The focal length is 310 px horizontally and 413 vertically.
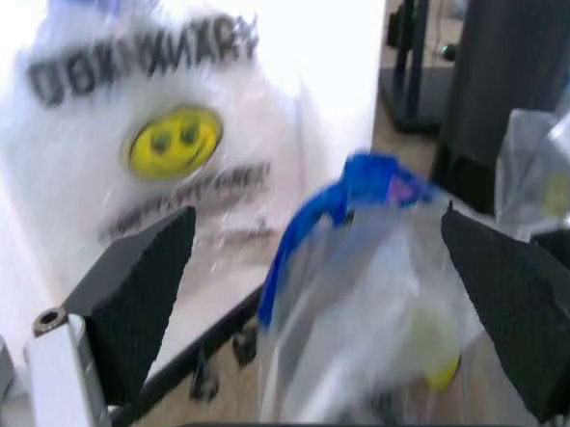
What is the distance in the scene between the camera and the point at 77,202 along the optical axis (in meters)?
0.34

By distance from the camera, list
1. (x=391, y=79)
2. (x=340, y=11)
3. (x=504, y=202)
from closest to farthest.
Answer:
1. (x=340, y=11)
2. (x=504, y=202)
3. (x=391, y=79)

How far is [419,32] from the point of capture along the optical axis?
43.85 inches

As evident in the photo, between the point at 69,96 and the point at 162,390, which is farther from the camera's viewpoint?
the point at 162,390

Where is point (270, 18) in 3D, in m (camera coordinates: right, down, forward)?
(-0.016, -0.172, 0.368)

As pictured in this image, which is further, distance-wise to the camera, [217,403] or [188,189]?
[217,403]

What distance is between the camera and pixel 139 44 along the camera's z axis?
1.124 feet

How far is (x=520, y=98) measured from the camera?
25.09 inches

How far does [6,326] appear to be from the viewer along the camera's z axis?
1.237 ft

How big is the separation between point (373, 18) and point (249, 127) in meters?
0.40

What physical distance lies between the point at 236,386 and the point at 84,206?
37.8 centimetres

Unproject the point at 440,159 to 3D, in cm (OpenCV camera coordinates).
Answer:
(41.8, -10.9, 82.5)

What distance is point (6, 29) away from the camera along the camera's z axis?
27.2cm

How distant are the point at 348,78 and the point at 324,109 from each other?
7.9 centimetres

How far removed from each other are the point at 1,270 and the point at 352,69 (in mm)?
616

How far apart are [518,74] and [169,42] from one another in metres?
0.68

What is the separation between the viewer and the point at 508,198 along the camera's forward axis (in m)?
0.71

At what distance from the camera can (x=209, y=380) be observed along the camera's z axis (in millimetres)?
599

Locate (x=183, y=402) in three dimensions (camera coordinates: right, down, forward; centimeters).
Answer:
(-18.6, 26.3, 57.9)

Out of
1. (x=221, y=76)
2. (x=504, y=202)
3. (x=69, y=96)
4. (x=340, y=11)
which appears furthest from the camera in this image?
(x=504, y=202)

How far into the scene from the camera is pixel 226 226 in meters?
0.46

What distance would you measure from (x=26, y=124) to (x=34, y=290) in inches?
6.89

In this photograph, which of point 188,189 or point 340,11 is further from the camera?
point 340,11
